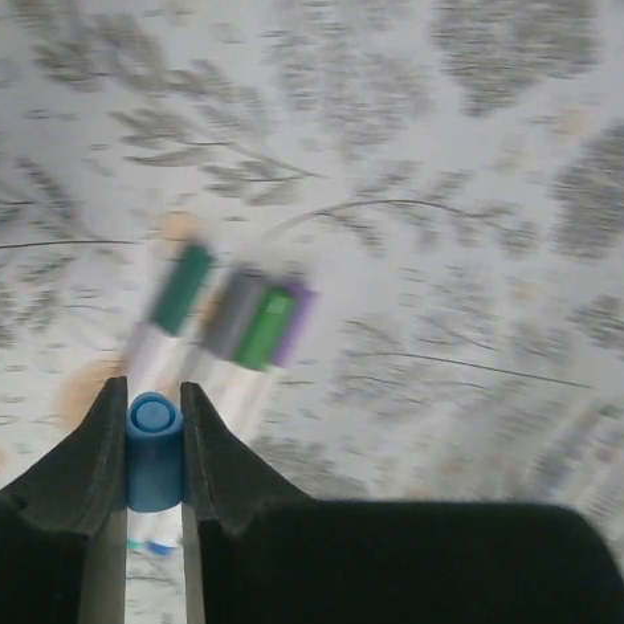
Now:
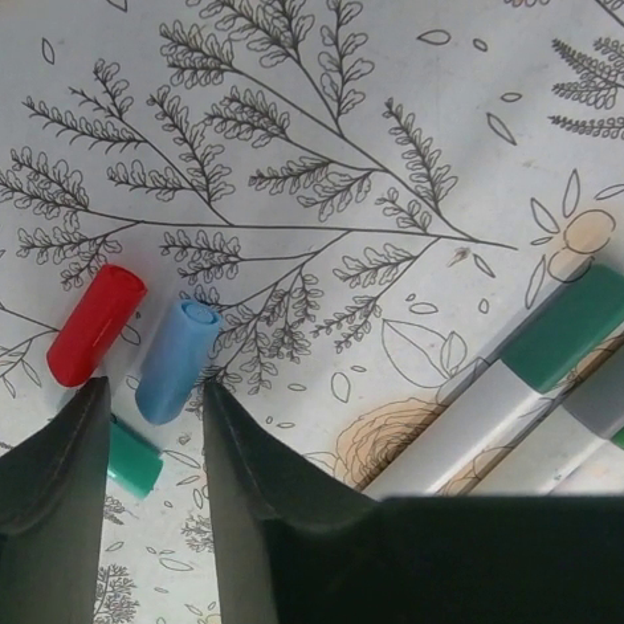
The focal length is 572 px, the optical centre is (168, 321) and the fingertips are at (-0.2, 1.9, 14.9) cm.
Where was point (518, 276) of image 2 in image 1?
[143, 261]
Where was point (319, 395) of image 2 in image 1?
[34, 371]
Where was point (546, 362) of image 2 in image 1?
[173, 316]
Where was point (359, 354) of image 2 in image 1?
[53, 335]
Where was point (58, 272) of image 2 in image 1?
out of view
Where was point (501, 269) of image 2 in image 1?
[130, 258]
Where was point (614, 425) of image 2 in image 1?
[225, 351]
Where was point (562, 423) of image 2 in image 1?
[202, 357]
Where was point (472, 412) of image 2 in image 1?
[141, 362]
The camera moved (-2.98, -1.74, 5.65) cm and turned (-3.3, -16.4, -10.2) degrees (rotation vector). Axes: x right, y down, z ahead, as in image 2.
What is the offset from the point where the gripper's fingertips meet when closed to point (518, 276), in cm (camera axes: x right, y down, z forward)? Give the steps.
Match in image 1: (143, 261)
Lens distortion: small
With the camera's turn undone = (143, 261) rotated by (3.3, 16.4, 10.2) degrees = (324, 236)
Disparity in x = 324 − 518 = -194 px
Pixels from centre = 324 − 168 = 156 px
Depth = (focal length × move right − pixels from centre × move ahead) ÷ disparity = (572 × (-2.98) − 156 × 5.65) ÷ (-194) = (-1704.56 − 881.4) ÷ (-194) = -2585.96 ÷ (-194) = 13.3 cm
Right of the camera = (x − centre x) × depth ÷ focal length = (518 − 168) × 13.3 ÷ 572 = 8.1 cm
Down from the camera = (y − centre y) × depth ÷ focal length = (276 − 321) × 13.3 ÷ 572 = -1.0 cm
From the fingertips = (right, down, depth) − fingertips = (8.1, -1.0, 13.3) − (-0.2, 1.9, 14.9) = (8.3, -2.9, -1.6) cm
Would closing now pinch that exact spot? no
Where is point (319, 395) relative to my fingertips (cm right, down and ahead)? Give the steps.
Match in image 1: (34, 371)
Lens distortion: small
With the camera's turn undone = (34, 371) rotated by (3.3, 16.4, 10.2) degrees = (196, 328)
Disparity in x = 196 − 319 = -123 px
Pixels from centre = 196 − 168 = 28 px
Depth = (focal length × move right − pixels from centre × move ahead) ÷ disparity = (572 × (-2.98) − 28 × 5.65) ÷ (-123) = (-1704.56 − 158.2) ÷ (-123) = -1862.76 ÷ (-123) = 15.1 cm
Right of the camera = (x − centre x) × depth ÷ focal length = (319 − 168) × 15.1 ÷ 572 = 4.0 cm
Down from the camera = (y − centre y) × depth ÷ focal length = (395 − 321) × 15.1 ÷ 572 = 2.0 cm
From the fingertips = (right, down, depth) − fingertips = (4.0, 2.0, 15.1) − (-0.2, 1.9, 14.9) = (4.2, 0.1, 0.2) cm
Would closing now pinch that exact spot? maybe
